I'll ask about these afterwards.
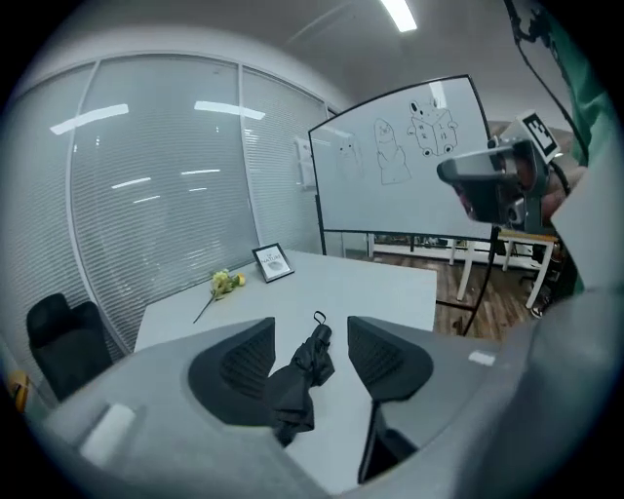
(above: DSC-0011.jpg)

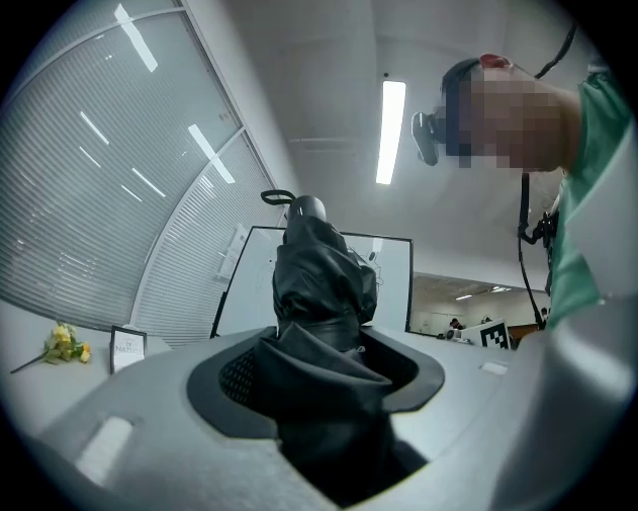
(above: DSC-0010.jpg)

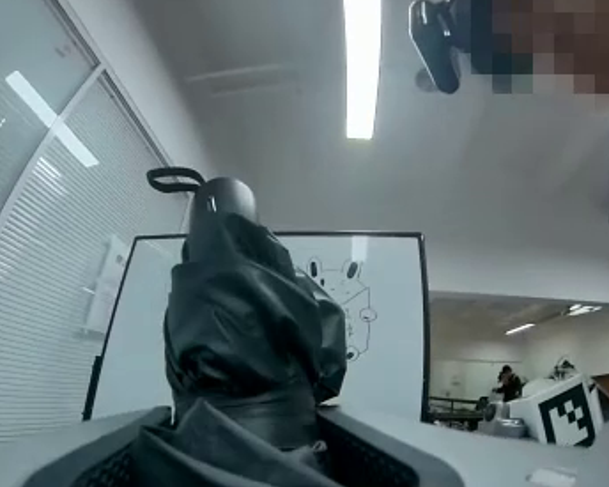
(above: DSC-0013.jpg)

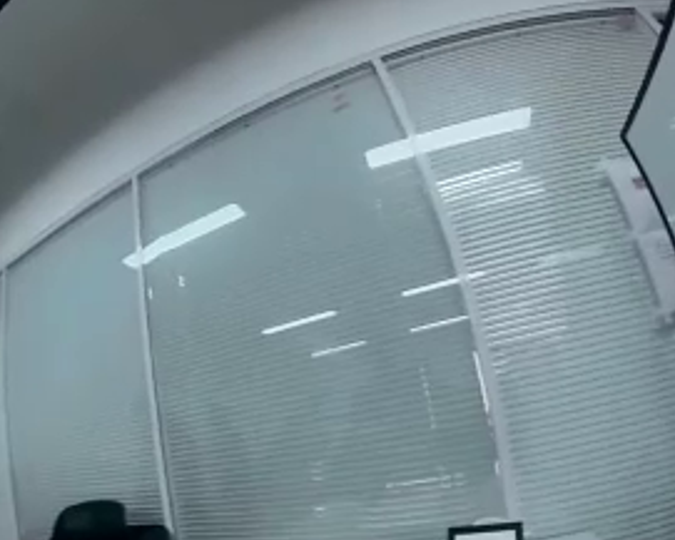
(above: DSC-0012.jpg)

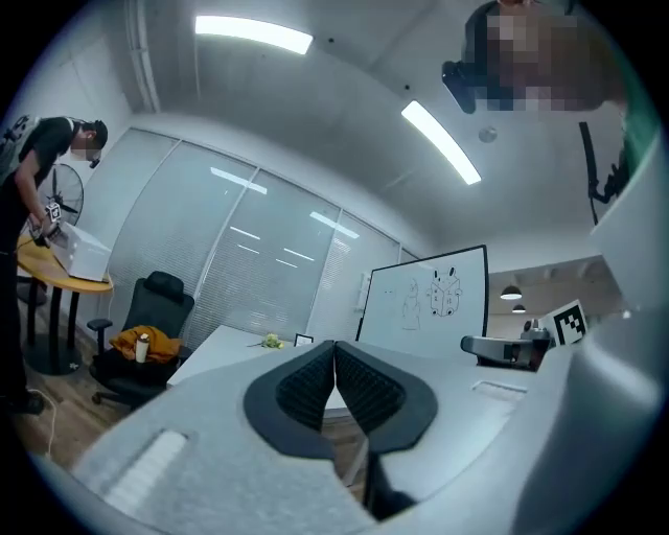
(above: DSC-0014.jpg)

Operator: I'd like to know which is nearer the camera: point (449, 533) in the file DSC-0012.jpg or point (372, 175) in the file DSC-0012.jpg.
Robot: Point (449, 533) in the file DSC-0012.jpg
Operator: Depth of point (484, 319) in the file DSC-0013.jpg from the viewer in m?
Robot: 5.384 metres
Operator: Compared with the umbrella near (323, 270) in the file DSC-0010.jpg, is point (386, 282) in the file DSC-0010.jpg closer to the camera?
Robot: No
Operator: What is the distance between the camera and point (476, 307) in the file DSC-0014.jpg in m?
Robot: 0.730 metres
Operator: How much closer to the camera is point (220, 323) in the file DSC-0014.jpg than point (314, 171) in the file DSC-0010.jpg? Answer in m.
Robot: 1.236 metres
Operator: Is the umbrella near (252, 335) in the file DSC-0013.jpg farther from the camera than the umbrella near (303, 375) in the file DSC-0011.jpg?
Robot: No
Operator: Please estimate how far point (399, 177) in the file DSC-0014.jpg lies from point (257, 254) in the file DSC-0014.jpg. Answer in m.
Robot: 2.302 metres
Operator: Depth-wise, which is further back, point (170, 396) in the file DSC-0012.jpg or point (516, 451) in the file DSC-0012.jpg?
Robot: Point (170, 396) in the file DSC-0012.jpg
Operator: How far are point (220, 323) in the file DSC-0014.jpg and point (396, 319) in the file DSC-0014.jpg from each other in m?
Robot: 1.589 metres
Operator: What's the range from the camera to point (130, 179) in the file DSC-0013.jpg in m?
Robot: 1.264 metres
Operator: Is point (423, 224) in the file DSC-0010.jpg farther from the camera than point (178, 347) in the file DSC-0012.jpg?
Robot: Yes
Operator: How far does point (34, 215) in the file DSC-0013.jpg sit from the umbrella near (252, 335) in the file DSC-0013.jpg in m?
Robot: 1.142 metres
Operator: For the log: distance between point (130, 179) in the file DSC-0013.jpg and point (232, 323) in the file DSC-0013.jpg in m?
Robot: 1.540 metres
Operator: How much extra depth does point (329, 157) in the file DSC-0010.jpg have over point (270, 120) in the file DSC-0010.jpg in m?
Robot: 0.850 metres
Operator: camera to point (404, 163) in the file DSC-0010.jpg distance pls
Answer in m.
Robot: 1.834 metres
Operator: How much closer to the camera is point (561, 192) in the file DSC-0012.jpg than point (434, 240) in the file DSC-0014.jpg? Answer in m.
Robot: 1.832 metres
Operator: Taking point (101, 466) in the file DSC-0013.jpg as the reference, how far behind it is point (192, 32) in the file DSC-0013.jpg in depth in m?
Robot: 1.660 metres
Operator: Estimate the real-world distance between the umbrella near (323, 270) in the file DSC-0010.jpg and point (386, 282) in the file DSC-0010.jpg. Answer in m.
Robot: 0.844 metres
